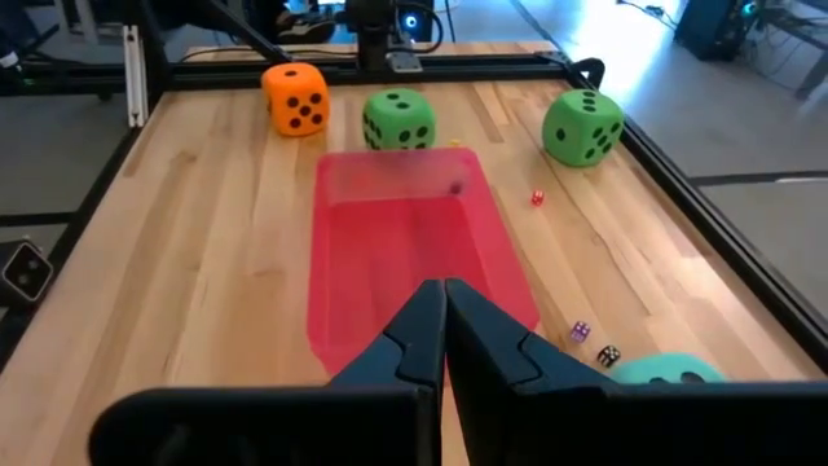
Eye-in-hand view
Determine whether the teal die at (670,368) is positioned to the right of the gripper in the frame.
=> yes
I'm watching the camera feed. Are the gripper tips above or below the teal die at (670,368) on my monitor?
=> above
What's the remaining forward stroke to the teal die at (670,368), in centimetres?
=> 14.5 centimetres
